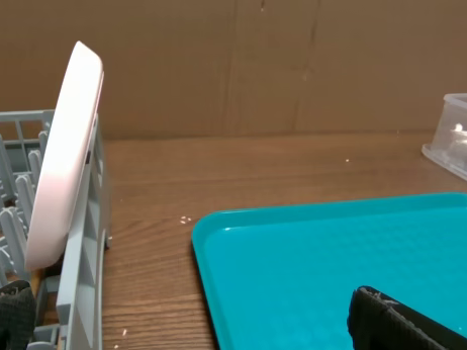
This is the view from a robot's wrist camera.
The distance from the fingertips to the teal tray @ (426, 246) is 15.0 inches.
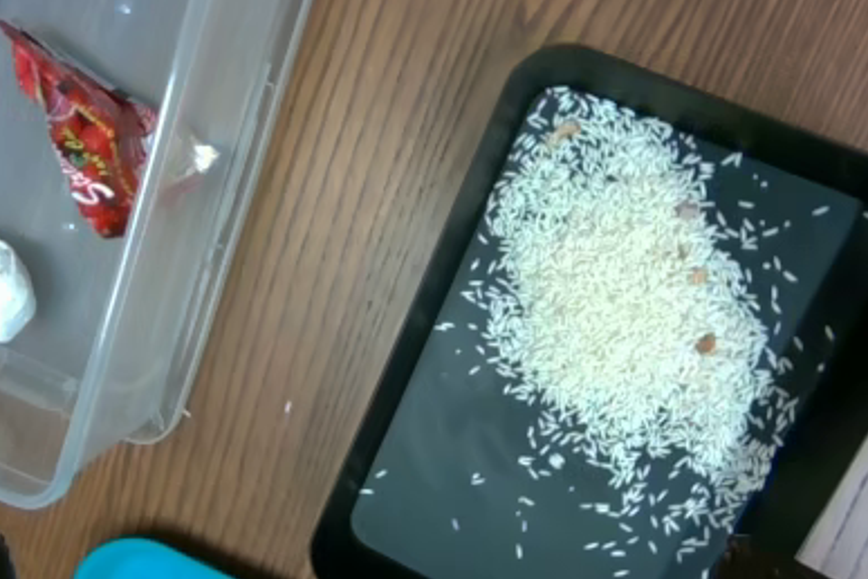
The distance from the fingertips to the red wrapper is 11.9 inches.
